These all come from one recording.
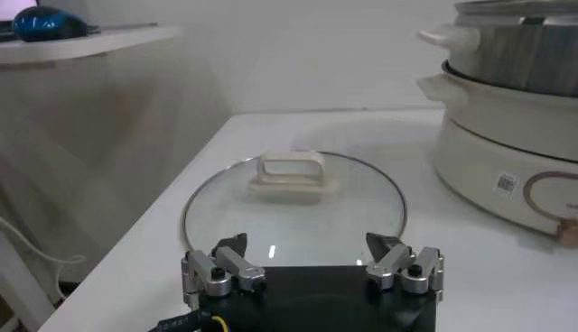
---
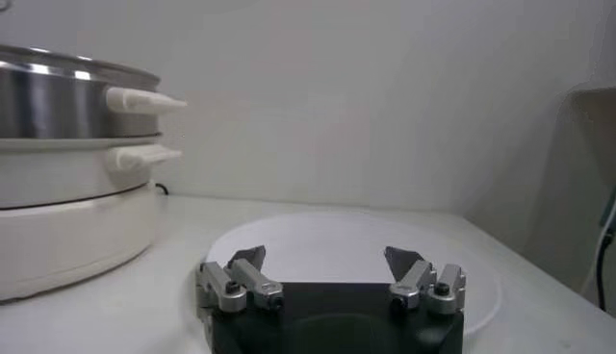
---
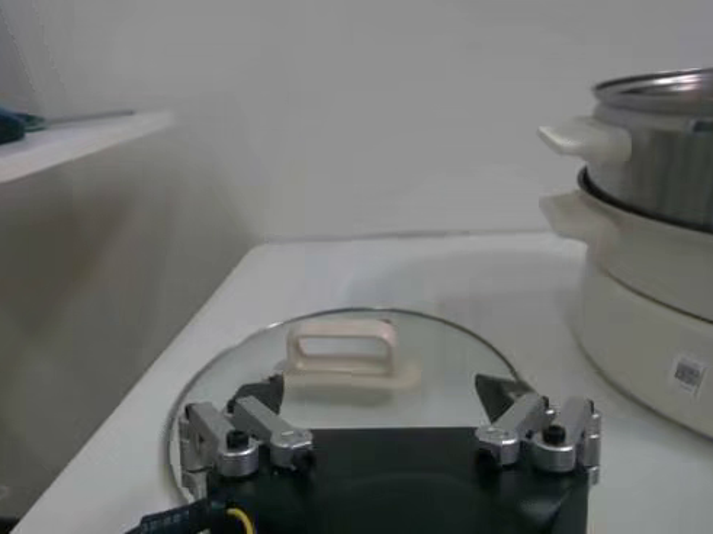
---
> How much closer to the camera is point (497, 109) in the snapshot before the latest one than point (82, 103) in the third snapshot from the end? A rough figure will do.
134 mm
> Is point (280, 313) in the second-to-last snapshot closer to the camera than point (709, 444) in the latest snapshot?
yes
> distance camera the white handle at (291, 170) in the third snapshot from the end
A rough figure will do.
373 mm
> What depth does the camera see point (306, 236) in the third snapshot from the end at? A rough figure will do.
337 mm
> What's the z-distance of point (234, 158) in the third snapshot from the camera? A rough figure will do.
699 mm
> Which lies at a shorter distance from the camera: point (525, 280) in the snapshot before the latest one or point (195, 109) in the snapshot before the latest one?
point (525, 280) in the snapshot before the latest one
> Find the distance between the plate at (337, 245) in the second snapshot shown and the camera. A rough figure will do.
454 mm
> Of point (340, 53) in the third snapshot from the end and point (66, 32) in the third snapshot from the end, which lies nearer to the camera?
point (66, 32) in the third snapshot from the end
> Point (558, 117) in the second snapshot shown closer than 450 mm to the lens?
no
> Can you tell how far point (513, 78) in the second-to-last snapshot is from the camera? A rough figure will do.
621 mm
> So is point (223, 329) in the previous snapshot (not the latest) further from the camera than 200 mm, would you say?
no
